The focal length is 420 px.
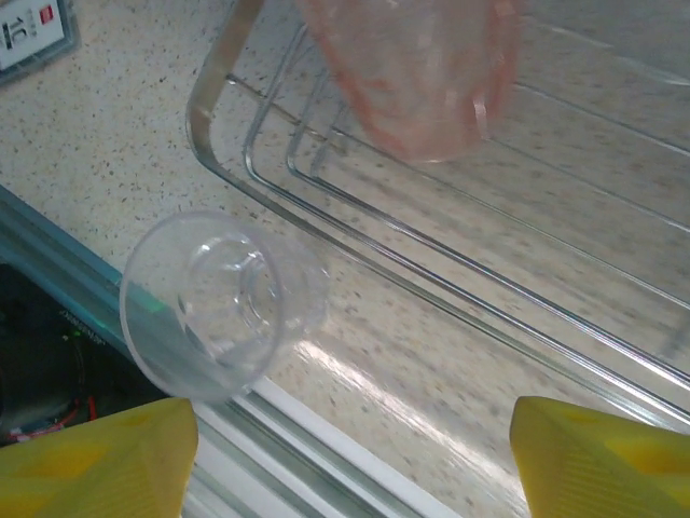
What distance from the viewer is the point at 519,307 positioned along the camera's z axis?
0.751 feet

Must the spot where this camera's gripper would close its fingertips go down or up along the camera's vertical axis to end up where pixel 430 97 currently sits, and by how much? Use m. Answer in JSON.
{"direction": "up", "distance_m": 0.093}

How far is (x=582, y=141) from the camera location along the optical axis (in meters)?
0.220

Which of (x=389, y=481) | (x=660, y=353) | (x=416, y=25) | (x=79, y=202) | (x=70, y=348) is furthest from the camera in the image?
(x=79, y=202)

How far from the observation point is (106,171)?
0.307m

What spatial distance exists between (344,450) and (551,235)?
17.2 cm

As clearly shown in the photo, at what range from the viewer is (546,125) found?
0.225m

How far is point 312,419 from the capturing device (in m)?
0.261

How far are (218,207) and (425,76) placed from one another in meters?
0.184

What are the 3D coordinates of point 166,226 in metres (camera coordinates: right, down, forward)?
(-0.081, -0.017, 0.190)

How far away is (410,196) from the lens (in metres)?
0.245

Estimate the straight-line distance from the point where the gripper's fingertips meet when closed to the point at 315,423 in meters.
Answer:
0.181

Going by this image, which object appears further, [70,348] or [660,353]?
[70,348]

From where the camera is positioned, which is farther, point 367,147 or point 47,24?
point 47,24

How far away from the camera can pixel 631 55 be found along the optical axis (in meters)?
0.213

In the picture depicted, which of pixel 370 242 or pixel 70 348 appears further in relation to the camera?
pixel 70 348

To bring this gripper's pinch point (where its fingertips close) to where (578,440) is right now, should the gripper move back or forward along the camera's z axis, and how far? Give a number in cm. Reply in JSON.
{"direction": "back", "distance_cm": 2.3}

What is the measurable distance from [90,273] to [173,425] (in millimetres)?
278

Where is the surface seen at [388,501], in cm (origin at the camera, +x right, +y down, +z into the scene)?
(2.5, 14.0, 24.7)

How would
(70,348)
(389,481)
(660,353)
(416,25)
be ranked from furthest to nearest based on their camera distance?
(70,348), (389,481), (660,353), (416,25)

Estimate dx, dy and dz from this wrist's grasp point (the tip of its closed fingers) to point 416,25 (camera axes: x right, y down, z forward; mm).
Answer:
(17, -98, 18)

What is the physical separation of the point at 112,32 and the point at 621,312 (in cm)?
37.8

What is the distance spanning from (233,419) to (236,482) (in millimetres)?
42

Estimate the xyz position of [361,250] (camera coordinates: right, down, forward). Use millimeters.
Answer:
(9, -7, 253)

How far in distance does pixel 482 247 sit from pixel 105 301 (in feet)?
0.878

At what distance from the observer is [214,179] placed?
11.10 inches

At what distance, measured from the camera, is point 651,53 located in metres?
0.211
